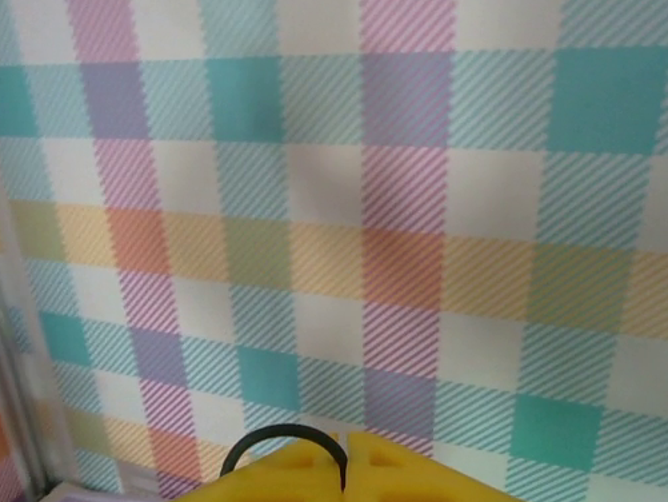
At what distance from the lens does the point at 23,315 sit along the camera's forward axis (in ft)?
2.67

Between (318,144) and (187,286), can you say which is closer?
(318,144)

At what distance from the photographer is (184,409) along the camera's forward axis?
2.491 feet

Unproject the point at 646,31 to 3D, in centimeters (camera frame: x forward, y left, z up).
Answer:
(42.4, -25.2, 17.7)

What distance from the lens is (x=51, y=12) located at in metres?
0.61

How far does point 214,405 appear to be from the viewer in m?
0.74

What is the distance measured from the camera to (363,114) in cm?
52.7

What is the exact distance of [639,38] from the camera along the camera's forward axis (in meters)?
0.43

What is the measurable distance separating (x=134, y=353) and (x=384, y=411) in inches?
14.80

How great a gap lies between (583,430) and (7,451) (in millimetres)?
900

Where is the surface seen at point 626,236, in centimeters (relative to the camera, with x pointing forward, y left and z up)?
(48.0, -26.9, 1.3)

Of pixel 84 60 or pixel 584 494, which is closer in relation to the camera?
pixel 584 494

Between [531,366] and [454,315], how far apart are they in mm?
97

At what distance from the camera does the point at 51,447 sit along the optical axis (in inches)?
35.86

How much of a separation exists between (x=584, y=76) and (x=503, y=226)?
149 mm

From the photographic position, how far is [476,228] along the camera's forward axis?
525mm

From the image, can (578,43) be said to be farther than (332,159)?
No

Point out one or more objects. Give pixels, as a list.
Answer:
- hanging black cable (262, 433)
